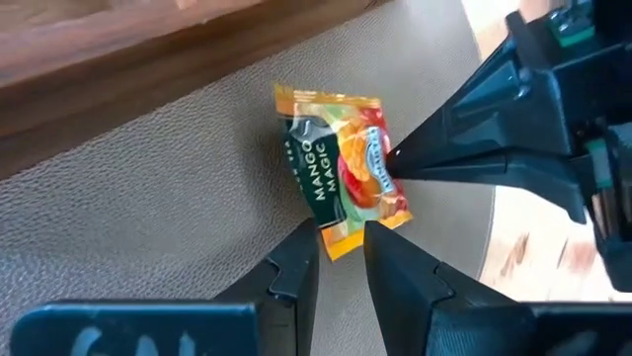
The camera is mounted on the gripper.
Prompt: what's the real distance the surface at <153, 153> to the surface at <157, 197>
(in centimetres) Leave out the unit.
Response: 1.5

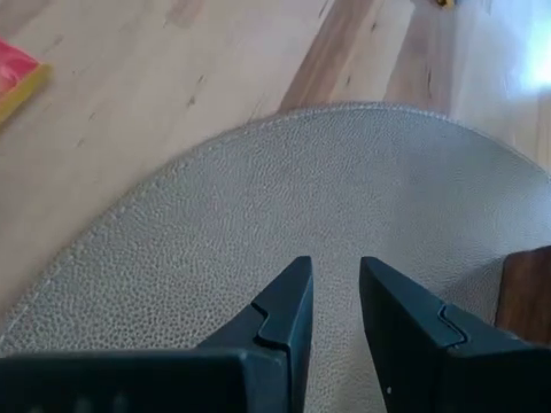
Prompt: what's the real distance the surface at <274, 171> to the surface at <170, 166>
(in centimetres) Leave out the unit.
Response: 3.9

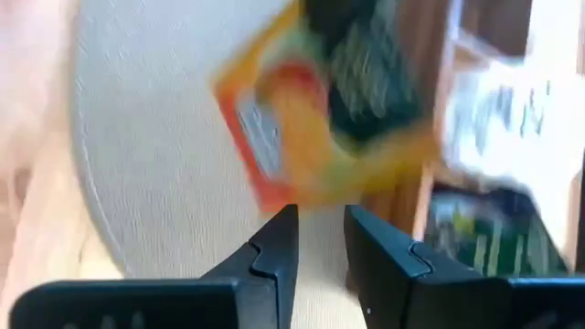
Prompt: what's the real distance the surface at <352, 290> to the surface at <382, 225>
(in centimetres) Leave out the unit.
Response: 12.1

